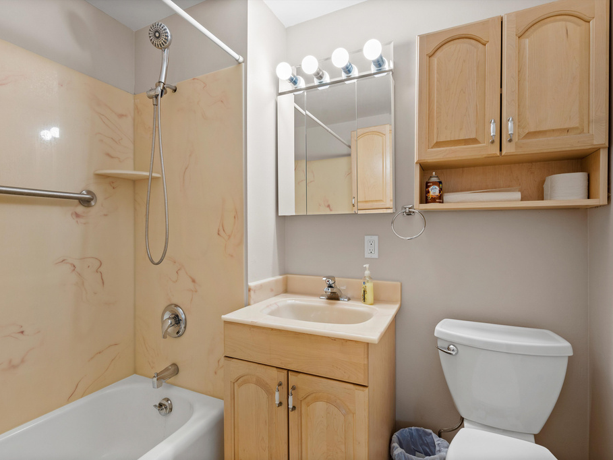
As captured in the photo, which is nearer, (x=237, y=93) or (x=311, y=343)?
(x=311, y=343)

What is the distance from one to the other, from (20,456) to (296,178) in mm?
1707

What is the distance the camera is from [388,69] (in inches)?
61.8

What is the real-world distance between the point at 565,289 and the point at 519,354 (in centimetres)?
40

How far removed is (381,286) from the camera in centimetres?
162

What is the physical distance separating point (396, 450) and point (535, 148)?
133cm

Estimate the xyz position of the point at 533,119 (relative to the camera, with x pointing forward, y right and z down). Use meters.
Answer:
(1.17, 0.83, -0.40)

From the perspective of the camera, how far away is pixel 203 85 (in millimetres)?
1633

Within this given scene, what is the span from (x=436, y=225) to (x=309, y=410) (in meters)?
0.98

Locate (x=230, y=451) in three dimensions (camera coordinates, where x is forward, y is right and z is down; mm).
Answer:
(1347, -318, 935)

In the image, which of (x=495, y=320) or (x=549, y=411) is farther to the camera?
(x=495, y=320)

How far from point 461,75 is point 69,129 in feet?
5.81

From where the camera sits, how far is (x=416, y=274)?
61.7 inches

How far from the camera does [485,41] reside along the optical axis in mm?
1233

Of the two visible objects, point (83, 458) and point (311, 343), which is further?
point (83, 458)

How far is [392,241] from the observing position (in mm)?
1612

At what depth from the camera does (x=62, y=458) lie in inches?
55.8

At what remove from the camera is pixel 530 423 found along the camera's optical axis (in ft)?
3.84

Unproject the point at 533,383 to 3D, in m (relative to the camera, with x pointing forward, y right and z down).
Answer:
(1.15, 0.81, 0.55)

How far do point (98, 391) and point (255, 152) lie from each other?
1469 mm

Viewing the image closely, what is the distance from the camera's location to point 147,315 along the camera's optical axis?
5.95 ft
